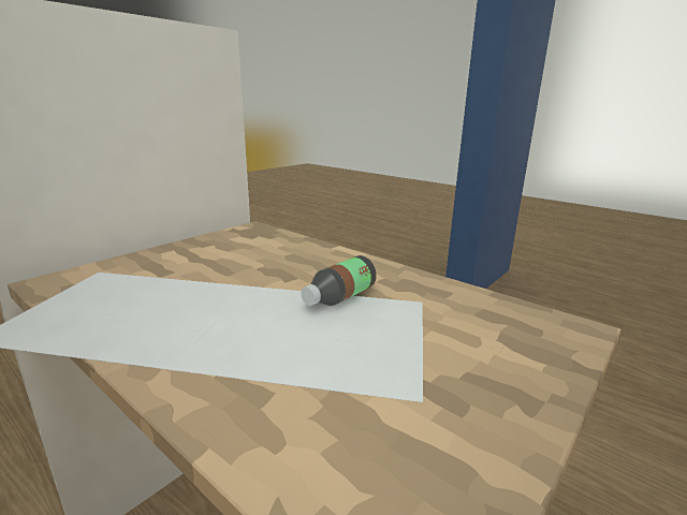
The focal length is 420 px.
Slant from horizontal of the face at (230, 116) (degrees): 90
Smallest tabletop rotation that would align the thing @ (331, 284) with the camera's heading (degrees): 41
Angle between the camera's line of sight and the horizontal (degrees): 21
